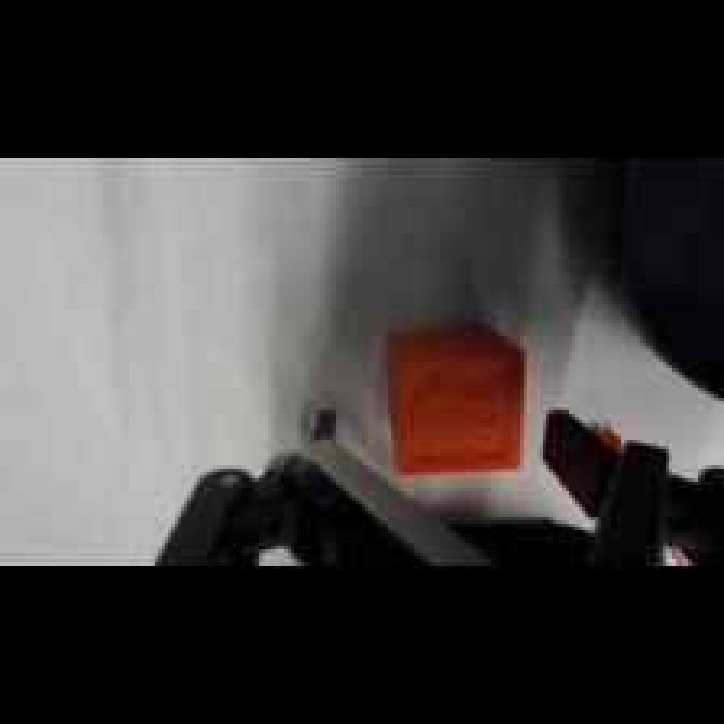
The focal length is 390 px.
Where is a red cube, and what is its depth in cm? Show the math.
Pixel: (457, 399)
Opposite edges: (389, 399), (521, 399)
Size in the image = 521 - 389 = 132 px
Physical size ~ 5.6 cm
Depth = focal length * physical size / size in the image = 390 * 5.6 / 132 = 16.5 cm
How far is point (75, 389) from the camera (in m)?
0.219
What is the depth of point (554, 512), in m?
0.232
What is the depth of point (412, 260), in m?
0.197
